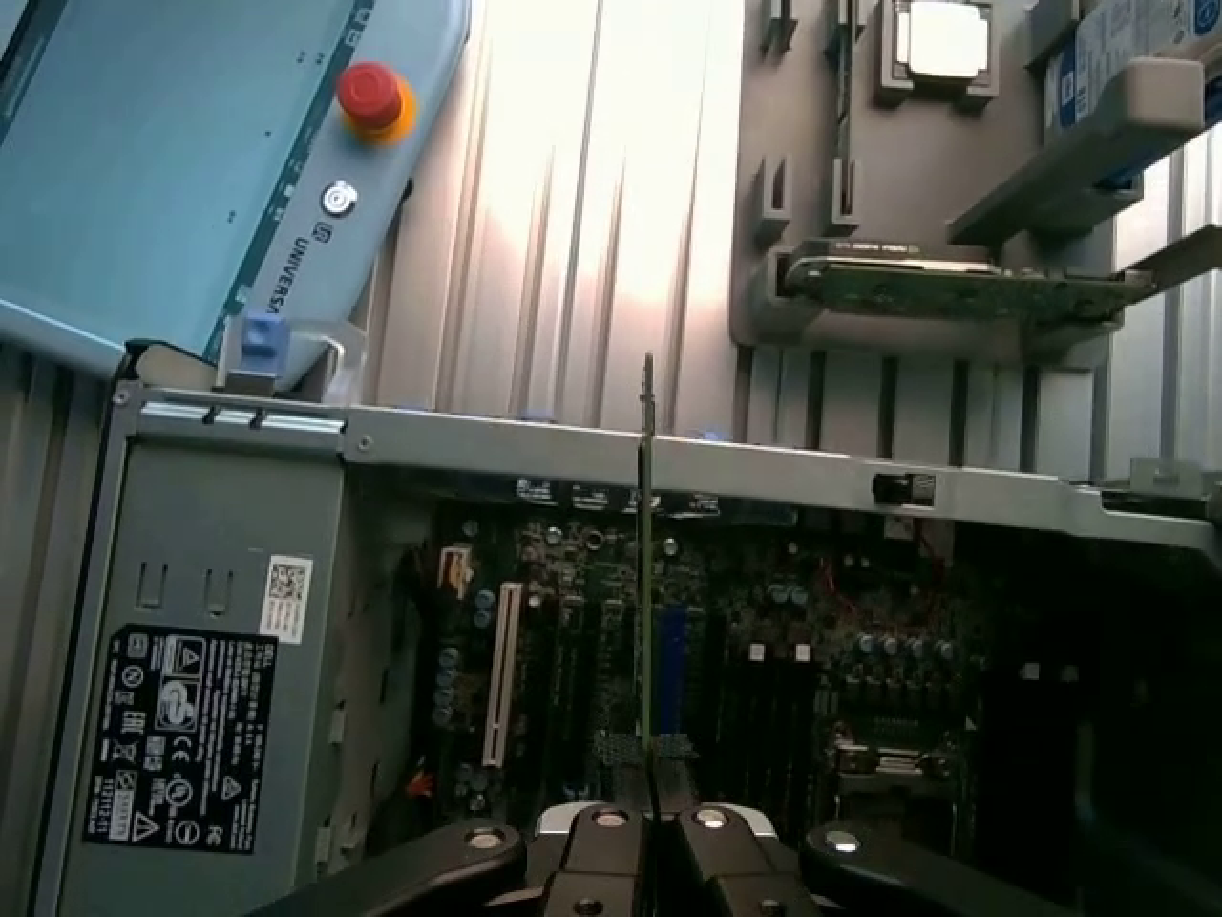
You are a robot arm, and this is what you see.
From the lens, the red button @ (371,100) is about 0.35 m away.
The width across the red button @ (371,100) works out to 0.03 m.
